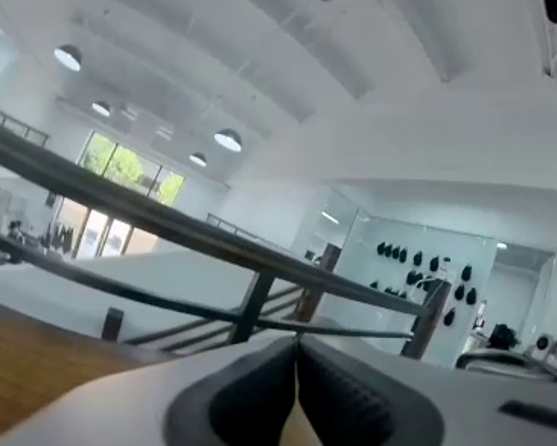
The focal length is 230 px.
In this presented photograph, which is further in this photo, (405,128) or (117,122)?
(117,122)

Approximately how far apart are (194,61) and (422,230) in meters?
5.401

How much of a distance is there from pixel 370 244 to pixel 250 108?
155.79 inches

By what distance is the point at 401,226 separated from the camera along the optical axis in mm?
4076

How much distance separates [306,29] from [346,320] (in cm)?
487.3

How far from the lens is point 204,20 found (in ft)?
9.522

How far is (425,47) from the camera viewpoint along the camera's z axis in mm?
1799

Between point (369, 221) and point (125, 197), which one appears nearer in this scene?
point (125, 197)

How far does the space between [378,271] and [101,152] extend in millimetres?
7425

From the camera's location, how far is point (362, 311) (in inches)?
154.26

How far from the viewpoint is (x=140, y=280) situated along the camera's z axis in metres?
1.764

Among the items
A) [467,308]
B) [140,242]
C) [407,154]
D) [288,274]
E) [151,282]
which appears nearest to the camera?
[288,274]

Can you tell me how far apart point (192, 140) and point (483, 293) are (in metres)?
6.854

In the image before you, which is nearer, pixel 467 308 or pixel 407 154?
pixel 407 154

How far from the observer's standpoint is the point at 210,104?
5.083m

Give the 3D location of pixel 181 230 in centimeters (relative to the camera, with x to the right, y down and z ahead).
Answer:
(-23.6, 1.8, 54.0)

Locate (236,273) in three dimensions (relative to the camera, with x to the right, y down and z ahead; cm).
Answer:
(-43.2, 51.6, 230.6)

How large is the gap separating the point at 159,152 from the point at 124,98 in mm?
1654

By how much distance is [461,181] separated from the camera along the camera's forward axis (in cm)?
166.8

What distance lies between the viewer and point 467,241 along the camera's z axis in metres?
2.951

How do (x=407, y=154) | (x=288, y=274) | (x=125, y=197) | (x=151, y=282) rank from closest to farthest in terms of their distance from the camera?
(x=125, y=197) < (x=288, y=274) < (x=151, y=282) < (x=407, y=154)

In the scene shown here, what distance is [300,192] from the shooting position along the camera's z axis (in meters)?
4.048

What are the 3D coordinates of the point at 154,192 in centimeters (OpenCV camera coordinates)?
(-336.1, -82.3, 580.2)
